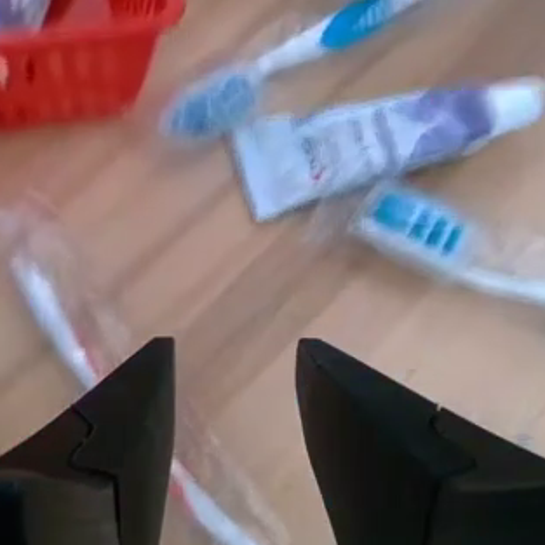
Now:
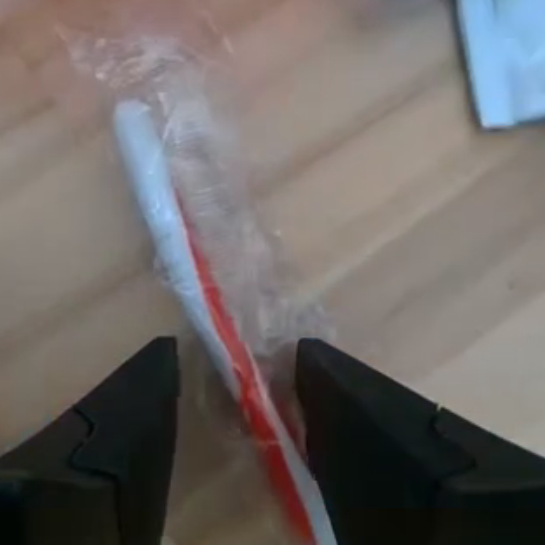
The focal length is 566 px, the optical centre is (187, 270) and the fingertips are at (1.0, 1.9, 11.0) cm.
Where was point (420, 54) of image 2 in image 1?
[212, 179]
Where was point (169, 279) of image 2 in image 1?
[65, 354]
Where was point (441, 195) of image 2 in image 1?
[237, 270]
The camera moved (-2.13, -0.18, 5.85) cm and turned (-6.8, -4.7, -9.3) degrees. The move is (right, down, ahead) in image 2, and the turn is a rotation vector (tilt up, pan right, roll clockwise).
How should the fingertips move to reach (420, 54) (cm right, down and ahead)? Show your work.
Same point in image 1: (212, 179)
Lens distortion: small
Without the rotation = (212, 179) rotated by (6.8, 4.7, 9.3) degrees = (280, 117)
Shift in x = 280 - 420 = -140 px
Pixels from centre = 280 - 187 = 93 px
Depth = (focal length * move right - pixels from centre * move ahead) / shift = (566 * (-2.13) - 93 * 5.85) / (-140) = (-1205.58 - 544.05) / (-140) = -1749.63 / (-140) = 12.5 cm
Right of the camera = (x - centre x) * depth / focal length = (420 - 187) * 12.5 / 566 = 5.1 cm
Down from the camera = (y - centre y) * depth / focal length = (54 - 270) * 12.5 / 566 = -4.8 cm
From the fingertips = (right, down, depth) - fingertips = (5.1, -4.8, 12.5) - (1.0, 1.9, 11.0) = (4.1, -6.7, 1.5) cm
Would the fingertips close on that exact spot? no
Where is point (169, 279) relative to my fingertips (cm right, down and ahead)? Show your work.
Same point in image 1: (65, 354)
Lens distortion: small
Without the rotation = (65, 354) rotated by (6.8, 4.7, 9.3) degrees = (107, 269)
Shift in x = 107 - 169 = -62 px
Pixels from centre = 107 - 187 = -80 px
Depth = (focal length * move right - pixels from centre * move ahead) / shift = (566 * (-2.13) - (-80) * 5.85) / (-62) = (-1205.58 - (-468)) / (-62) = -737.58 / (-62) = 11.9 cm
Right of the camera = (x - centre x) * depth / focal length = (169 - 187) * 11.9 / 566 = -0.4 cm
Down from the camera = (y - centre y) * depth / focal length = (279 - 270) * 11.9 / 566 = 0.2 cm
From the fingertips = (right, down, depth) - fingertips = (-0.4, 0.2, 11.9) - (1.0, 1.9, 11.0) = (-1.4, -1.7, 0.9) cm
Would the fingertips close on that exact spot? no
